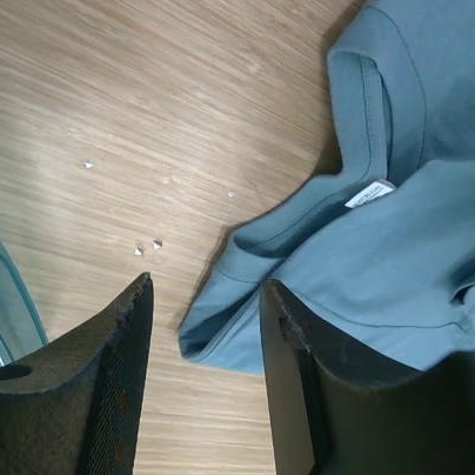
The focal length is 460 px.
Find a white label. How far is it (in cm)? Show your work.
Position in the image: (376, 189)
Opposite edges: (347, 202), (390, 183)
Size in the image = sqrt((390 - 347)^2 + (202 - 183)^2) = 47 px
Physical size ≈ 2.7 cm
Distance from the camera = focal length * physical size / size in the image = 460 * 2.7 / 47 = 26.4 cm
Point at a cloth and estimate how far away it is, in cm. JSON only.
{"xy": [462, 75], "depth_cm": 27.2}
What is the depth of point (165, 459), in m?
0.383
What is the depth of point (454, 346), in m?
0.412
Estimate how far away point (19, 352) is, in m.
0.182
